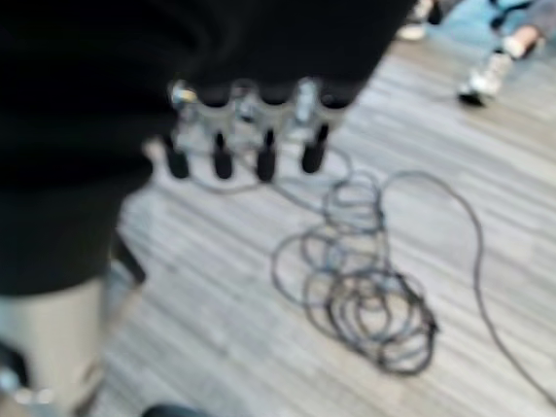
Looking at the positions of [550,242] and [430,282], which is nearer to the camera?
[430,282]

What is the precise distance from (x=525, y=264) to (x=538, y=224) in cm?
14.5

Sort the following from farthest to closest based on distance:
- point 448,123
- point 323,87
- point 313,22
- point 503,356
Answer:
point 448,123, point 503,356, point 323,87, point 313,22

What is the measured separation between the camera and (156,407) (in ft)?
1.602

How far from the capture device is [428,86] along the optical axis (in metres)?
1.147

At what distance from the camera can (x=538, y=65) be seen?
129.6 cm

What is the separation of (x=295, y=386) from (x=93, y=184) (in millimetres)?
581

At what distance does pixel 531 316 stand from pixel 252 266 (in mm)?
584

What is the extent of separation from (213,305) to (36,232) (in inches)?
23.23

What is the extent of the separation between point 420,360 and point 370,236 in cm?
27.6

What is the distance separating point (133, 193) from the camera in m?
0.071

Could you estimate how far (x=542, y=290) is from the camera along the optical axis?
2.309ft

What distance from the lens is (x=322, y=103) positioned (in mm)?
121

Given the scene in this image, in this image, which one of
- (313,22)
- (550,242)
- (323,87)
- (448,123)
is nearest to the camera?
(313,22)

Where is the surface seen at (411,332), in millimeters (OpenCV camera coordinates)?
(256, 241, 602)

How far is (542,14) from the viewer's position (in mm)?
1078

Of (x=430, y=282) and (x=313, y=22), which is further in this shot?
(x=430, y=282)

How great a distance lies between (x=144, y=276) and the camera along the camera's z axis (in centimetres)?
61.3

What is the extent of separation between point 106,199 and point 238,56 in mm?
50

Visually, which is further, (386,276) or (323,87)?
(386,276)

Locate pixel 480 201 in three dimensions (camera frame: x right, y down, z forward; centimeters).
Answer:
(52.2, -1.5, 84.6)

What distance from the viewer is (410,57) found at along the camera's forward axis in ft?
4.137

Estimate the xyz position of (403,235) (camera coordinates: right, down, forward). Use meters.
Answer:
(0.299, 0.067, 0.761)
